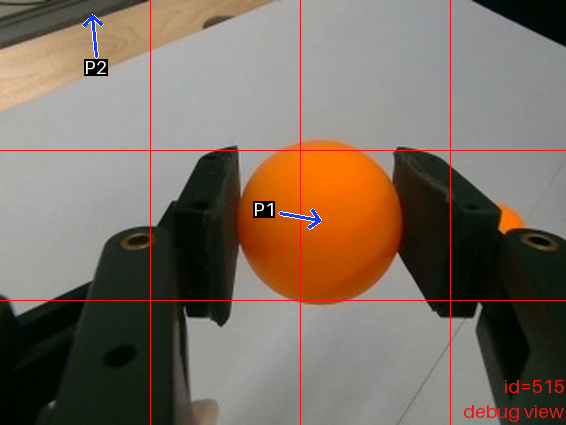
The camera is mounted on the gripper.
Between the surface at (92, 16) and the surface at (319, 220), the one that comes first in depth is the surface at (319, 220).
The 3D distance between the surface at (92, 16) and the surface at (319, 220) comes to 1838 mm.
